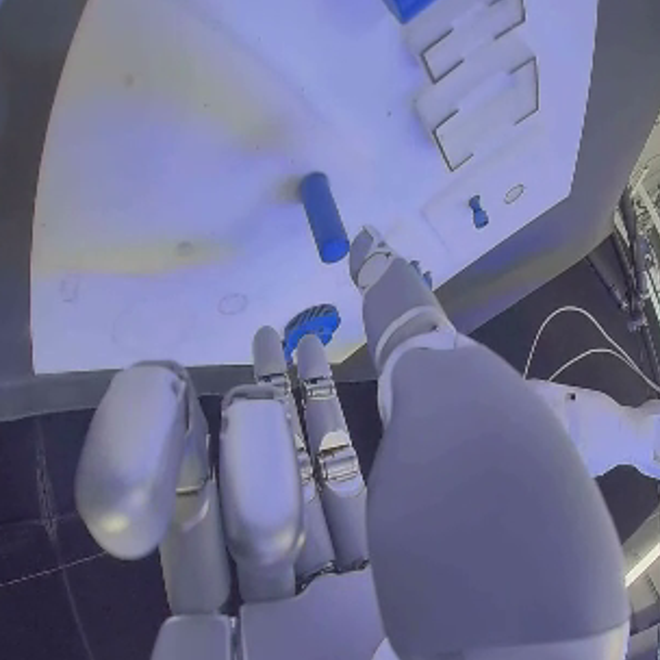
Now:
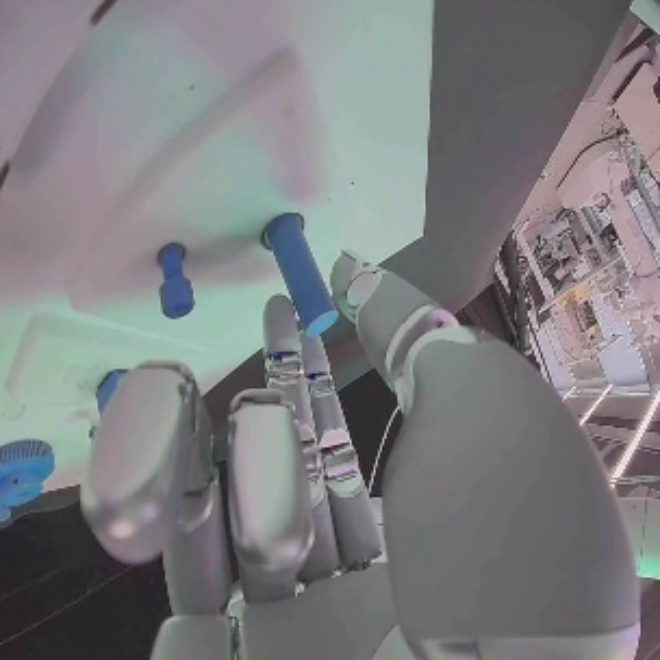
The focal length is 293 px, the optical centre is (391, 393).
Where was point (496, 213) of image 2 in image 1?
[614, 177]
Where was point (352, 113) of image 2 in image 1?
[549, 141]
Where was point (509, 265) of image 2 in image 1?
[627, 217]
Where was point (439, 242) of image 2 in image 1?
[577, 199]
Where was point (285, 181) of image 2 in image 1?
[518, 170]
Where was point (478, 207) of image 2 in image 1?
[602, 175]
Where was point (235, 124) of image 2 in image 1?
[511, 149]
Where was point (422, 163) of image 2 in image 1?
[573, 157]
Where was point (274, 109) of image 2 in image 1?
[524, 143]
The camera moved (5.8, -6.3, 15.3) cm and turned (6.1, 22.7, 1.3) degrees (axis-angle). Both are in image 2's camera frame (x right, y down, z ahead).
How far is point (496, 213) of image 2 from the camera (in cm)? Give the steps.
Match in image 1: (614, 177)
Lens distortion: too large to triangulate
Depth ≈ 27.2 cm
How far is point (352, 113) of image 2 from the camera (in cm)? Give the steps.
Match in image 1: (549, 141)
Lens distortion: too large to triangulate
Depth ≈ 9.4 cm
